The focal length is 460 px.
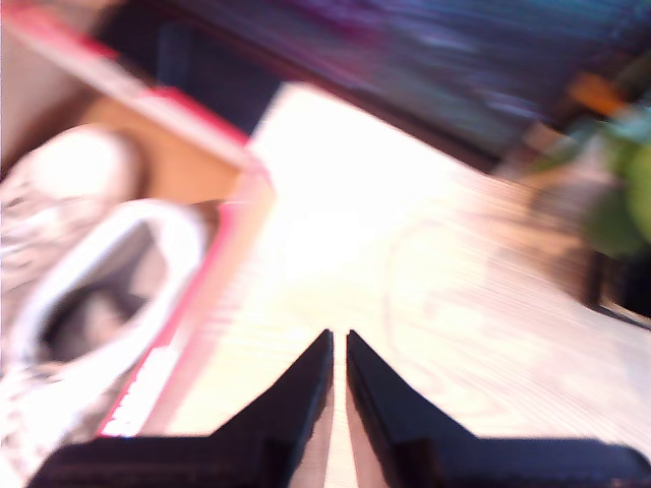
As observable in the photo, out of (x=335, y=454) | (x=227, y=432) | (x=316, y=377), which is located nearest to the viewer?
(x=227, y=432)

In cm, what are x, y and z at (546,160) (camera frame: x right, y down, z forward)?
(18.6, -7.3, 40.2)

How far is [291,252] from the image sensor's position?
15.45 inches

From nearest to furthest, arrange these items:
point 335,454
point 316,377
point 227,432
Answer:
point 227,432, point 316,377, point 335,454

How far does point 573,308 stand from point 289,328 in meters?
0.232

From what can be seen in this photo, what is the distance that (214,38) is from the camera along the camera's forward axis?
420mm

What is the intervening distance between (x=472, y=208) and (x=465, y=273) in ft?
0.186

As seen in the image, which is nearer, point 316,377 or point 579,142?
point 316,377

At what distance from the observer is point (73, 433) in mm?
336

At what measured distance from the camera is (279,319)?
38.2 cm

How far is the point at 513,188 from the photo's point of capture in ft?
1.309

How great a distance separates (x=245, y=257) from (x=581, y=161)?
0.300 metres

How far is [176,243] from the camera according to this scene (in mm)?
305

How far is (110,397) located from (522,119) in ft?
1.268

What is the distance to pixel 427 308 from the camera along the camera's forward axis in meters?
0.382

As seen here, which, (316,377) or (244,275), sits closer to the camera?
(316,377)

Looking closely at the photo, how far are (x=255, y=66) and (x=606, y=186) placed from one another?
1.063 feet

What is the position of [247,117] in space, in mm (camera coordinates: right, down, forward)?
(-75, -113, 414)

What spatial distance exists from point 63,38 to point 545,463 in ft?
1.175

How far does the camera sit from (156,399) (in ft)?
1.199

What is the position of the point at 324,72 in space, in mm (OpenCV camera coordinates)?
(-6, -154, 416)

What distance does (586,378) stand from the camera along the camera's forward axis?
1.211ft
